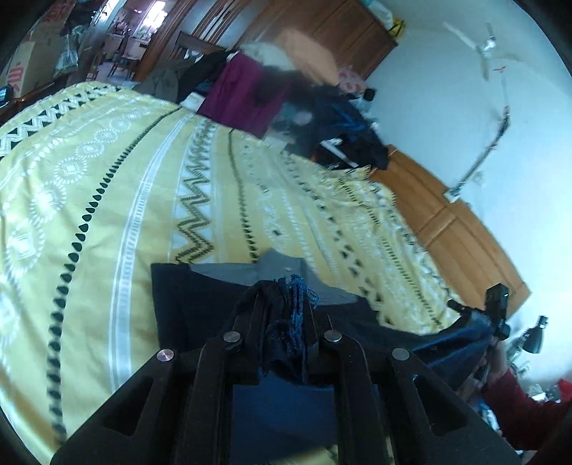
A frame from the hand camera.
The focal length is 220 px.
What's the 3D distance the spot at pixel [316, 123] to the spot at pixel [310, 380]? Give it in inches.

62.6 inches

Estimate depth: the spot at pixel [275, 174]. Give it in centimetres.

90.6 centimetres

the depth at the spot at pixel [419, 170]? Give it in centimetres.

126.0 centimetres

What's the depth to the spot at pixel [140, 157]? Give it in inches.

17.5 inches

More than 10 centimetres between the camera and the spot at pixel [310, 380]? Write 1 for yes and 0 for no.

0

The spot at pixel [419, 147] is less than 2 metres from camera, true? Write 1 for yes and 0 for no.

1

